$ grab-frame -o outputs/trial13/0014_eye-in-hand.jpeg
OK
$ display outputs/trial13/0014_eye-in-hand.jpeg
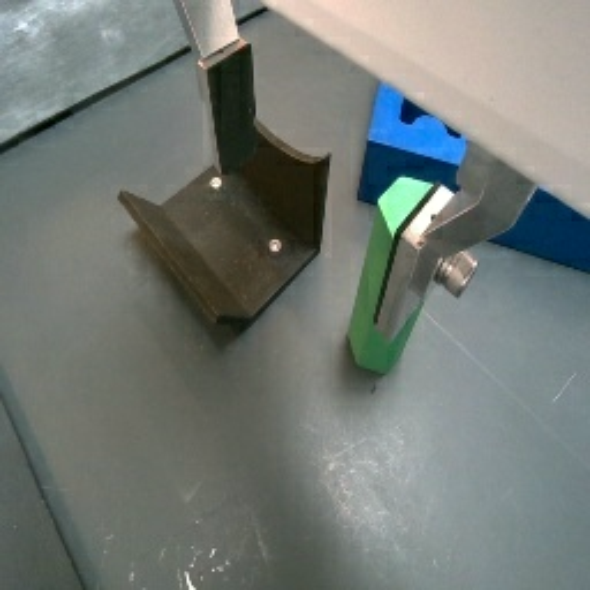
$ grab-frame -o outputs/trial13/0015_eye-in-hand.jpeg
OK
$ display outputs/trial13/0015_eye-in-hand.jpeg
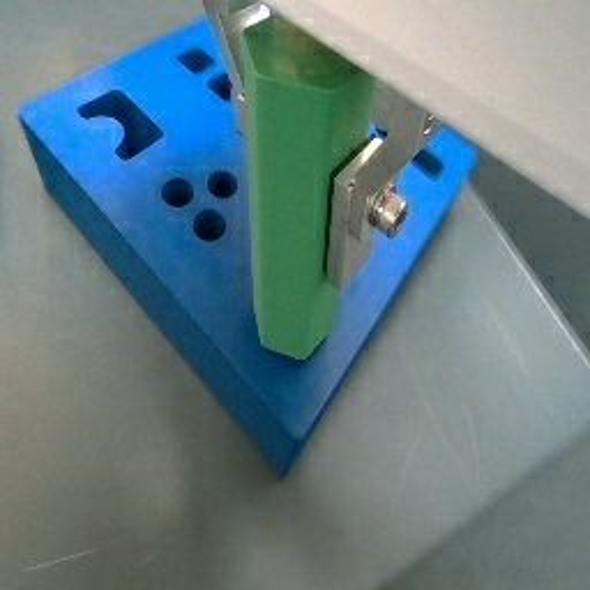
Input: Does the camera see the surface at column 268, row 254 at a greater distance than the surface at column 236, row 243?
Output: nope
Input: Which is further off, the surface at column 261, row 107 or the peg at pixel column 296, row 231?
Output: the peg at pixel column 296, row 231
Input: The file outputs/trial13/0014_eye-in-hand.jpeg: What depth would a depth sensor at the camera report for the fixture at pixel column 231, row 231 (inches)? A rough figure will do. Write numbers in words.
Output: twelve inches
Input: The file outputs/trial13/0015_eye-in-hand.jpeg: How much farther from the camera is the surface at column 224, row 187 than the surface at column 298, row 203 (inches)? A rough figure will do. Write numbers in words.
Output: four inches
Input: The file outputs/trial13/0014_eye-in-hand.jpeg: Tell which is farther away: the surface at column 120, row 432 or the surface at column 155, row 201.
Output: the surface at column 155, row 201
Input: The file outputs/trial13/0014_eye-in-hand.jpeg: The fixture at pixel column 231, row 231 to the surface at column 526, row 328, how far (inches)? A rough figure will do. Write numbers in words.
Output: nine inches
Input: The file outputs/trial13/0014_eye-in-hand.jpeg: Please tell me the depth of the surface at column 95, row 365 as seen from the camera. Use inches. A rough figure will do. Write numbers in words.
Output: ten inches
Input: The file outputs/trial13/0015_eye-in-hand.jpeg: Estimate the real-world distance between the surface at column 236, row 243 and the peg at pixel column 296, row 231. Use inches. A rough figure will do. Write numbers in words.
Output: three inches
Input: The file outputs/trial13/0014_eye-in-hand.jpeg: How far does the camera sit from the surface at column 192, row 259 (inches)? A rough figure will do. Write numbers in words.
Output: ten inches
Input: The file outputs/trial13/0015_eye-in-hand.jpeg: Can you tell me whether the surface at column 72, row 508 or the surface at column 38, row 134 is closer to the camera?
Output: the surface at column 72, row 508
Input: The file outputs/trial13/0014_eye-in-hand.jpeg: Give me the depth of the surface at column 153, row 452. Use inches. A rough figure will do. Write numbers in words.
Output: nine inches
